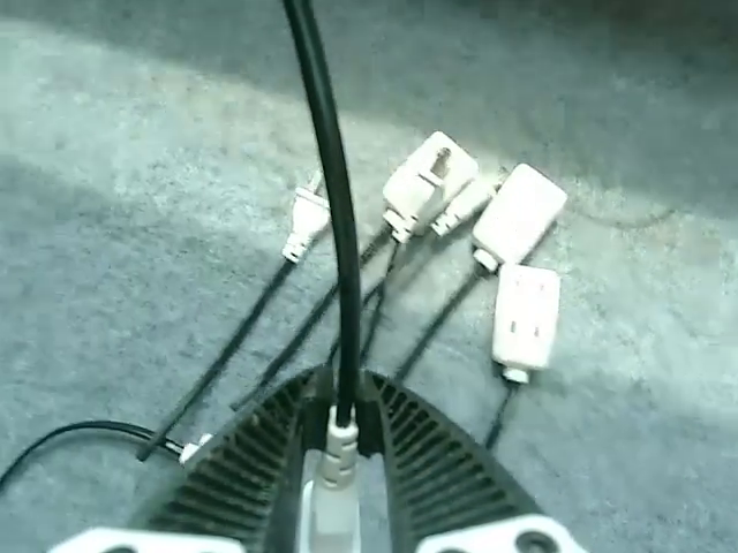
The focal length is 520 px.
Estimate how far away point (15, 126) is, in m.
0.311
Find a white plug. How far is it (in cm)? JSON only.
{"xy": [526, 310], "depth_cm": 26.4}
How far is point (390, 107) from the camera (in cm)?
30.6
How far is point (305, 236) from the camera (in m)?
0.287
